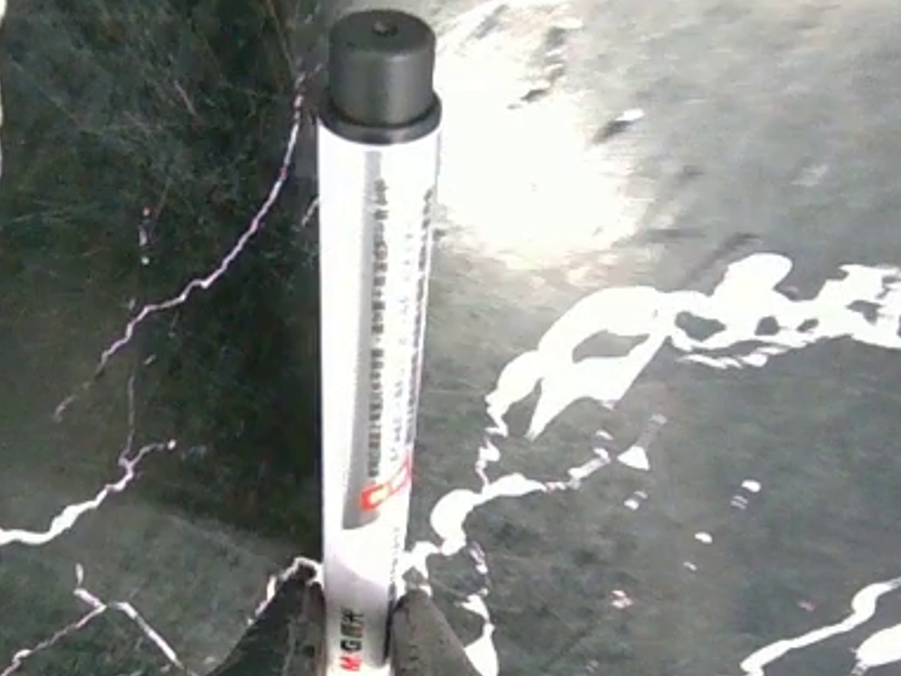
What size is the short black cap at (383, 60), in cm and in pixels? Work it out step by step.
True span ≈ 1.1 cm
Opposite edges: (383, 10), (383, 128)
Apparent span = 128 − 10 = 118 px
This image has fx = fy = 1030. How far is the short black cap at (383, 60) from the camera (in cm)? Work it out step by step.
Distance from the camera = focal length × true span ÷ apparent span = 1030 × 1.1 ÷ 118 = 9.6 cm
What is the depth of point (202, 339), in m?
0.131
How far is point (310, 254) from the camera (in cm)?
12.4
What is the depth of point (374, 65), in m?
0.088
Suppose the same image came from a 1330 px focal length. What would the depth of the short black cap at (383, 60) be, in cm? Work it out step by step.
Distance from the camera = focal length × true span ÷ apparent span = 1330 × 1.1 ÷ 118 = 12.4 cm
